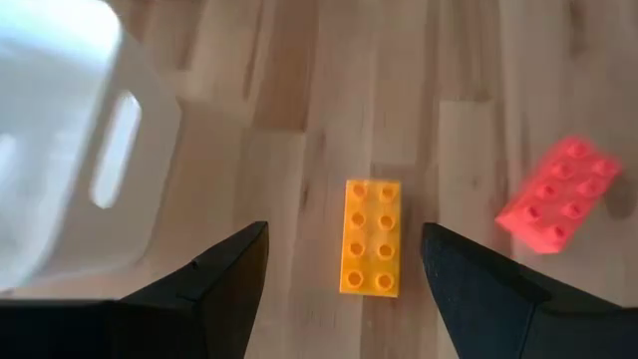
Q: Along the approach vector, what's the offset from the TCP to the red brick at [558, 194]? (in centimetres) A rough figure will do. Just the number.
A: 7
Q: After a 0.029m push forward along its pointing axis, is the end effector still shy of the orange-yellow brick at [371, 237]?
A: yep
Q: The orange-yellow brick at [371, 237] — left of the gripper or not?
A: nope
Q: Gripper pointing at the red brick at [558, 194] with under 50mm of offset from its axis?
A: nope
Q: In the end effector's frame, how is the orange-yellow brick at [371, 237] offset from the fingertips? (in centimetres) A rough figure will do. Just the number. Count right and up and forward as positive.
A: 2, -3, 6
